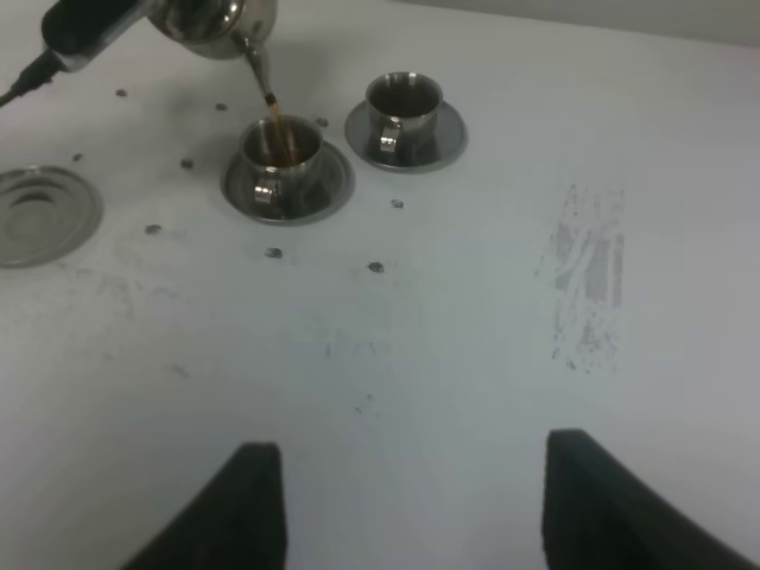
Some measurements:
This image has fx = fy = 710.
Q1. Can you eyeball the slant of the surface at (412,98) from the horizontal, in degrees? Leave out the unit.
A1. 40

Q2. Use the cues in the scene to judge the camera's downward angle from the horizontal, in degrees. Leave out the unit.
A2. 49

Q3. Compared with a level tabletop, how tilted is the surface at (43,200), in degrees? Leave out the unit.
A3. 8

